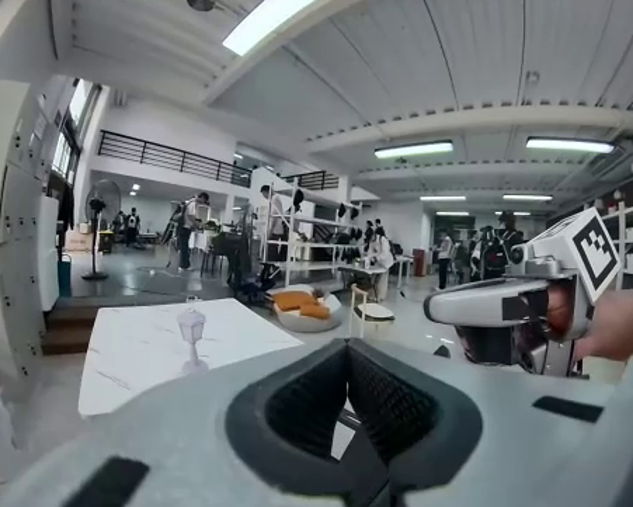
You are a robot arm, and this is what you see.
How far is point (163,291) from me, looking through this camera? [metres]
Around 2.55 meters.

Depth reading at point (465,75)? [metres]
Depth: 1.38 meters.

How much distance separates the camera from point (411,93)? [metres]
1.90 meters, roughly.

